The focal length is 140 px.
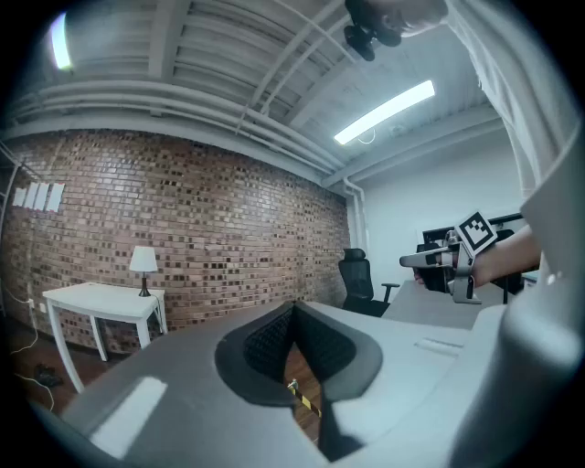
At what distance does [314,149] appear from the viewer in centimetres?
176.3

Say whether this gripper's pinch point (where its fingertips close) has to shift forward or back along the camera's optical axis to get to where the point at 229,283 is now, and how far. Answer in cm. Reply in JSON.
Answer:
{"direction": "forward", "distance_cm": 119.8}

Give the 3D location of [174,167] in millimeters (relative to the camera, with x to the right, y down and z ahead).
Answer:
(-1222, -687, 1097)

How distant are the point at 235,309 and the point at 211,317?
257mm

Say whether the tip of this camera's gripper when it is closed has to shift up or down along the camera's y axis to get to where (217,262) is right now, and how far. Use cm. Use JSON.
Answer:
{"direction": "down", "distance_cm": 24.0}

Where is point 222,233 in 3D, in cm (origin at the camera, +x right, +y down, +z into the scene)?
(-71.7, 0.0, 134.6)

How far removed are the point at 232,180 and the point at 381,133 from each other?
98.13 inches

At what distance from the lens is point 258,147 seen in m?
1.765

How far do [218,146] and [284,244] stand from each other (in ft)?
4.938

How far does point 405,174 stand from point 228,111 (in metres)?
2.923

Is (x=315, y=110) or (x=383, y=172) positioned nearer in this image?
(x=315, y=110)

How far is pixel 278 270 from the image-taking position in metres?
1.679

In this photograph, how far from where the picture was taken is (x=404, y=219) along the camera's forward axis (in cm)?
193.7

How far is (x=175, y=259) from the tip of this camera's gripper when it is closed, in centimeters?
143.1

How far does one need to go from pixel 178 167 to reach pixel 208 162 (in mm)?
340

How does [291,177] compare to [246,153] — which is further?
[291,177]

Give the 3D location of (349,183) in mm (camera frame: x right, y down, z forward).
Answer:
(991, -862, 2180)

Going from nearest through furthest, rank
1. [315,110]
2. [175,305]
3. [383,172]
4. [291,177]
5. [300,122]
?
[175,305] → [315,110] → [300,122] → [291,177] → [383,172]

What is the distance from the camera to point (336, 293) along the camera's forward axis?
2.302m

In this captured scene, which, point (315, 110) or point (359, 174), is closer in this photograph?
point (315, 110)

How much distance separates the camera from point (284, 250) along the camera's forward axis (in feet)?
5.855

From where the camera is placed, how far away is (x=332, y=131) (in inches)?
73.05

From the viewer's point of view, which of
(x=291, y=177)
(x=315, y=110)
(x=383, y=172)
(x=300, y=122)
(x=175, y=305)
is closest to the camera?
(x=175, y=305)

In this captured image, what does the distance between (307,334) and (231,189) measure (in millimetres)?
1652

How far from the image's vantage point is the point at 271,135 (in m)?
1.478

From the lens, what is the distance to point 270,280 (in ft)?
5.224

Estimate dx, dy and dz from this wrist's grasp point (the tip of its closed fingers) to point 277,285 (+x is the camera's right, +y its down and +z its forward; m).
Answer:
(-0.183, 0.590, 1.524)
